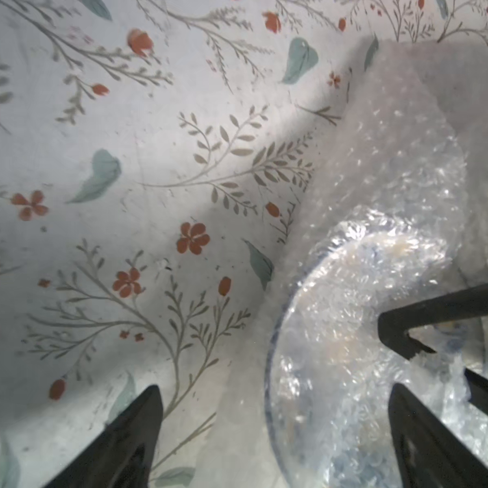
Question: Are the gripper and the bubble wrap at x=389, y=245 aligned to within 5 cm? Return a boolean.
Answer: false

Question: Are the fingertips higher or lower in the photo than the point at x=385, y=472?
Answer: The fingertips are higher in the photo.

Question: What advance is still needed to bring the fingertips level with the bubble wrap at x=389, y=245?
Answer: 0.048 m ahead.

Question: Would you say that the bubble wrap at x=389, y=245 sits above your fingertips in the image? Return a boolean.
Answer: True.

